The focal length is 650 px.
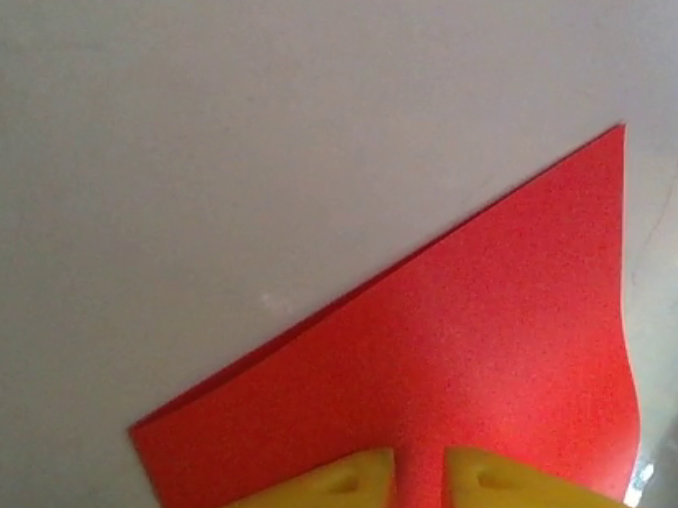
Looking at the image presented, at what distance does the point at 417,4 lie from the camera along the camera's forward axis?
0.076 metres

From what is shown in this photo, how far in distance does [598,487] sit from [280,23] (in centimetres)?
13.6

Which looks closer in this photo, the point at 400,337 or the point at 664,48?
the point at 400,337

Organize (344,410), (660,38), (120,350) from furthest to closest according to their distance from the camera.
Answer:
(660,38) > (344,410) > (120,350)

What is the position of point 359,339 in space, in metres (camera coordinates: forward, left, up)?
(0.084, -0.003, -0.011)

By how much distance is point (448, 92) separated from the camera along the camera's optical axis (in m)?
0.083

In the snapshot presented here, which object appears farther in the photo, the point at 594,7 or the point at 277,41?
the point at 594,7

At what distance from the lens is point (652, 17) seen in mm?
112

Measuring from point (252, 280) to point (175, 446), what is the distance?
0.019 meters

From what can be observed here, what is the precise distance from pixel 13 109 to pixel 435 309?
0.060m

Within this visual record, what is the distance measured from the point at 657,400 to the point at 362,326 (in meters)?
0.118

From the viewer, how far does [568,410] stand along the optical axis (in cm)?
13.0

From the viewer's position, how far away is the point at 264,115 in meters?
0.067

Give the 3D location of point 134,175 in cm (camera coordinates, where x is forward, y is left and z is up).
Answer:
(6.0, 1.8, 0.7)

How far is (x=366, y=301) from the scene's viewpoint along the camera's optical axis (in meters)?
0.083

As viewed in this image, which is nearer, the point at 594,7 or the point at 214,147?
the point at 214,147

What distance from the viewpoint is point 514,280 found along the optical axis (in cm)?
10.4

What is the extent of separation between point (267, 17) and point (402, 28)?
1.9 cm

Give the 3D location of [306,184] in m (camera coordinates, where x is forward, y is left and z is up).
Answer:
(0.073, 0.003, 0.008)

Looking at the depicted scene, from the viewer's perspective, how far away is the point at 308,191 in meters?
0.073

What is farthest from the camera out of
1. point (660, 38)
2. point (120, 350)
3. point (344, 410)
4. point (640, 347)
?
point (640, 347)

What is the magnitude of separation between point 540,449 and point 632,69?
76 millimetres

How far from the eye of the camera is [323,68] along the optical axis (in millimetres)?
70
